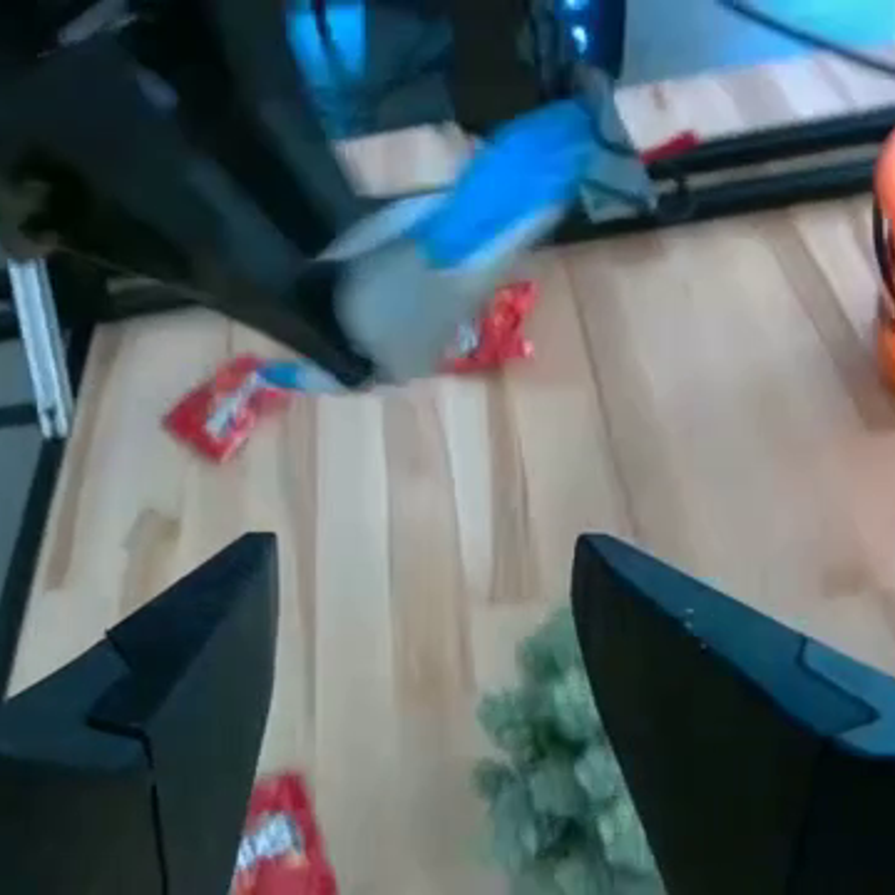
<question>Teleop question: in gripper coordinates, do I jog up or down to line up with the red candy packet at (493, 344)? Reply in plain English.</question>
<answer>For pointing at the red candy packet at (493, 344), the required vertical shift in the end effector's frame is down.</answer>
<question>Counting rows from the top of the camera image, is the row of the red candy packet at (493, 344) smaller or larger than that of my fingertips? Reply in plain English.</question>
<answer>The row number is smaller for the red candy packet at (493, 344).</answer>
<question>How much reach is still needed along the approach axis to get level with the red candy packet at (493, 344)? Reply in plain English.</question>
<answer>The fingertips would come level with the red candy packet at (493, 344) after a forward move of 434 millimeters.</answer>
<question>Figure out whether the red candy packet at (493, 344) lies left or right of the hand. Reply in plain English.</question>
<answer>The red candy packet at (493, 344) is positioned to the gripper's right.</answer>
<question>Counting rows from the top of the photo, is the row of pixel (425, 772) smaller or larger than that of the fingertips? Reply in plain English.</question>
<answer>The row number is larger for pixel (425, 772).</answer>
